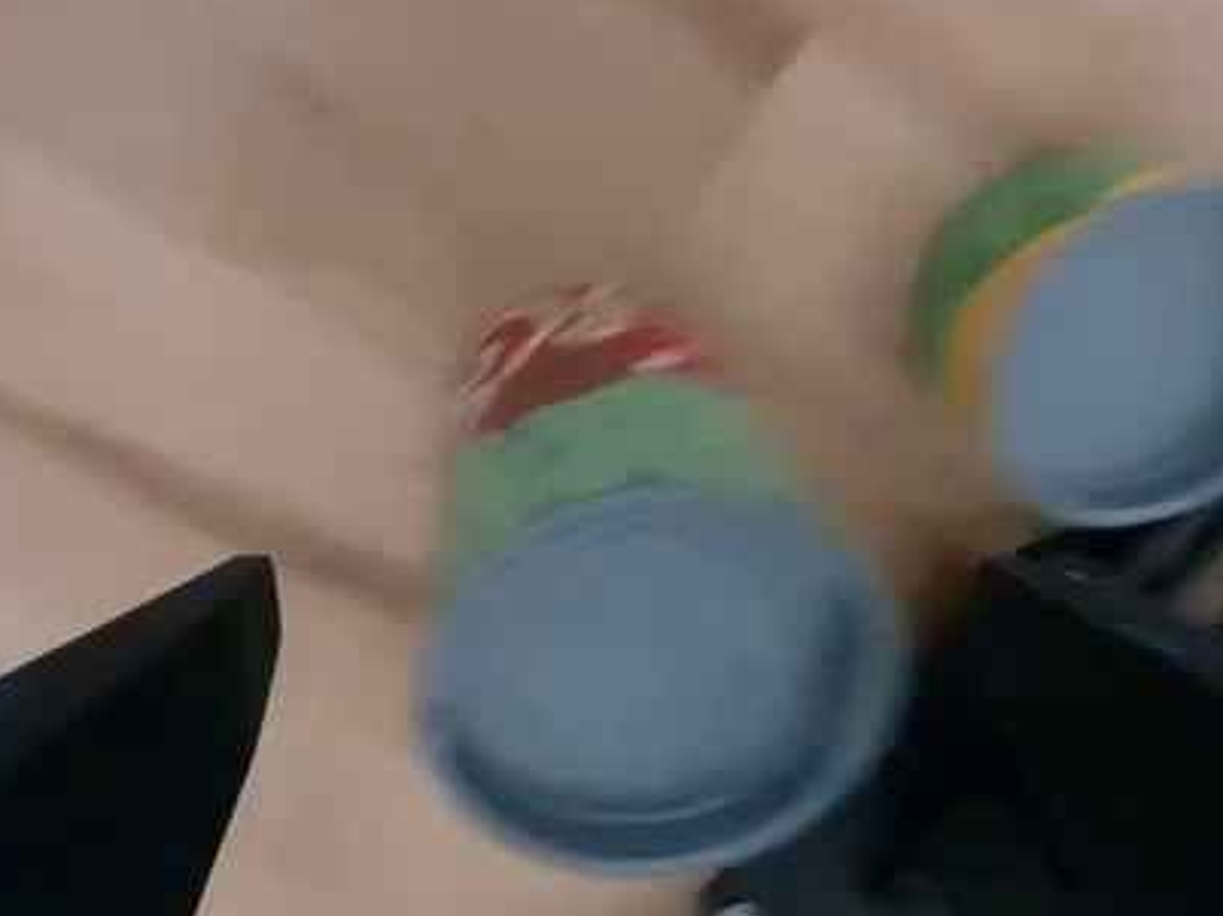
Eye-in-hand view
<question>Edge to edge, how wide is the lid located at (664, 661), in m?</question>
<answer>0.068 m.</answer>
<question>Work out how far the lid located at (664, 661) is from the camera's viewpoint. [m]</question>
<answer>0.145 m.</answer>
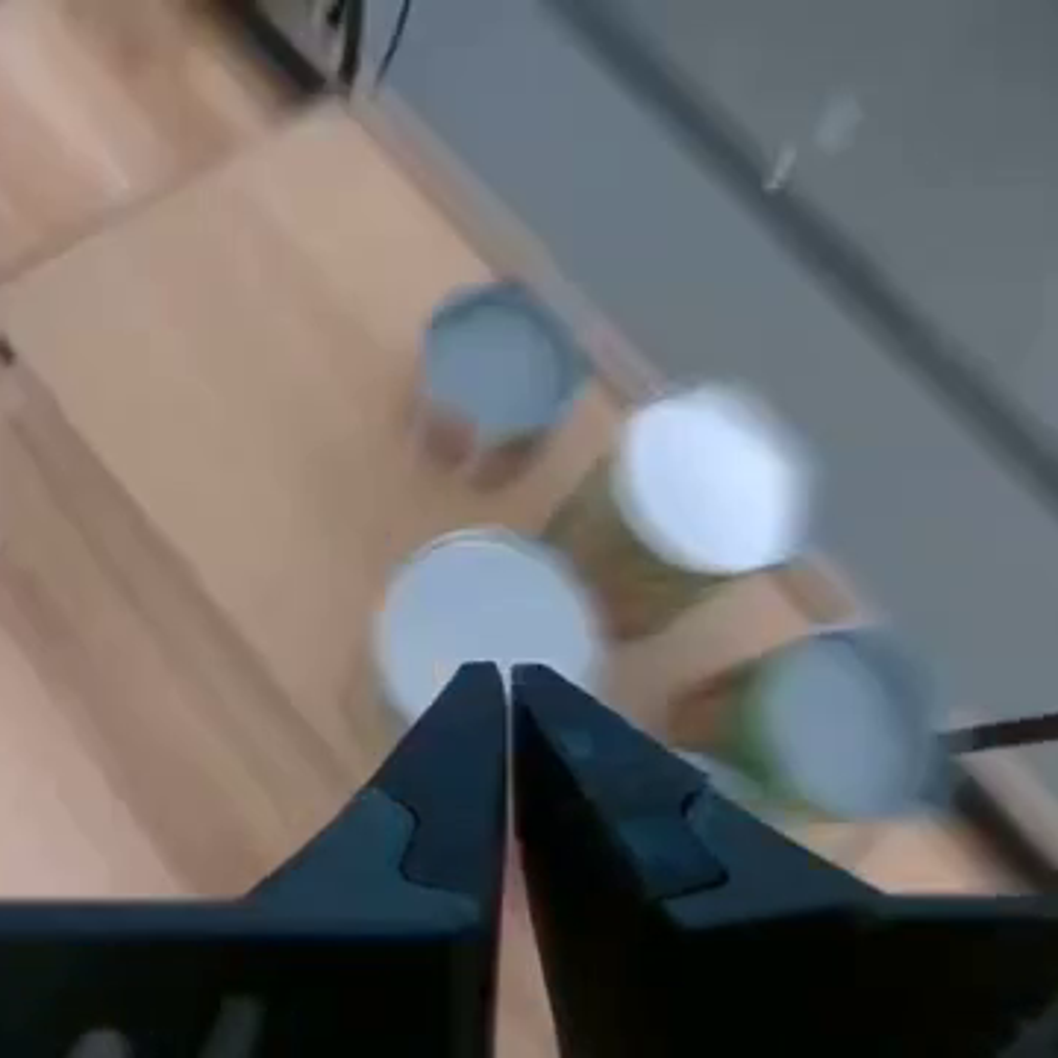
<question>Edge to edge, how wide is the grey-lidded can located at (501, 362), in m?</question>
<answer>0.071 m.</answer>
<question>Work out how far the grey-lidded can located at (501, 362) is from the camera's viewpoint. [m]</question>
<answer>0.364 m.</answer>
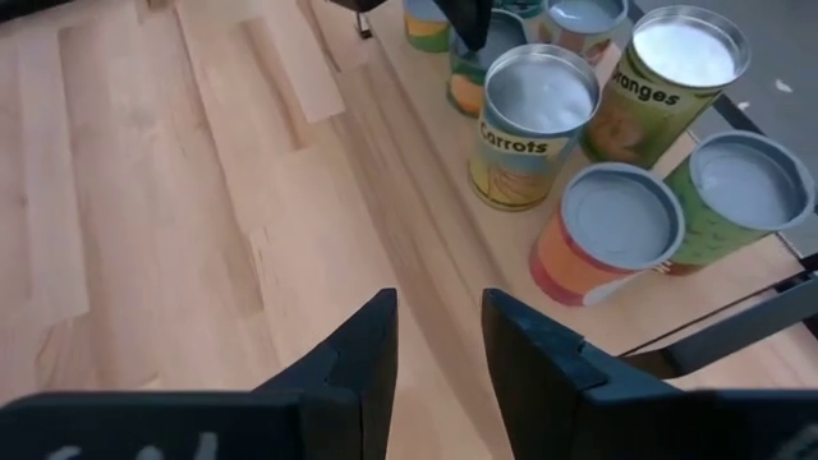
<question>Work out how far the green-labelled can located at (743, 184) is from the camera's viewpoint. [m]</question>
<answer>0.240 m.</answer>
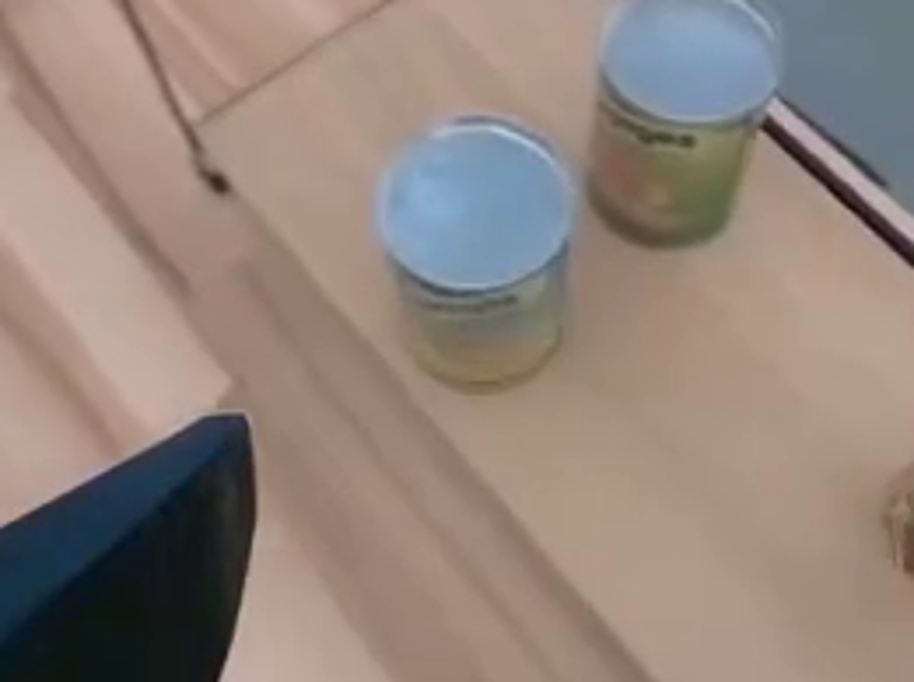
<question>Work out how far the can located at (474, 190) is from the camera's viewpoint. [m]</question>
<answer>0.394 m.</answer>
